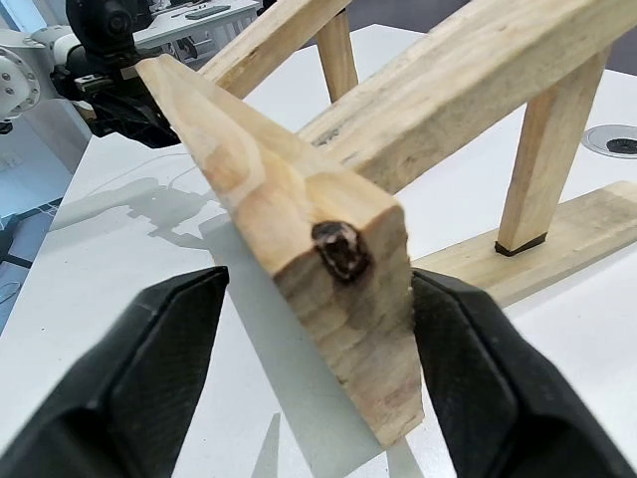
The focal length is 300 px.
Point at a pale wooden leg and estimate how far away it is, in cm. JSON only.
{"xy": [555, 117], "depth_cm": 13.7}
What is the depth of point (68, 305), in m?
0.258
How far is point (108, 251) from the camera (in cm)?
30.6
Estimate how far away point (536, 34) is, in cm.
8.8
